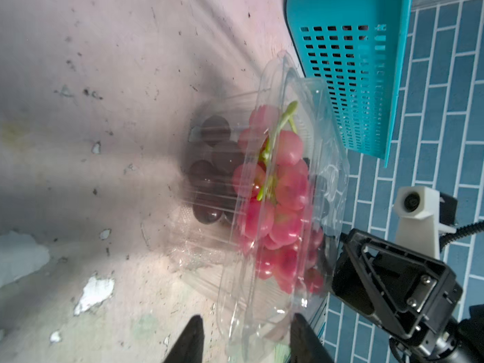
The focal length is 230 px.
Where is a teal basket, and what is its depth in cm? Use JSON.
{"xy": [347, 4], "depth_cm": 18.8}
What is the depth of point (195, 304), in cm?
16.3
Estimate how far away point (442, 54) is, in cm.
54.7
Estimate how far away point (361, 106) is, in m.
0.30
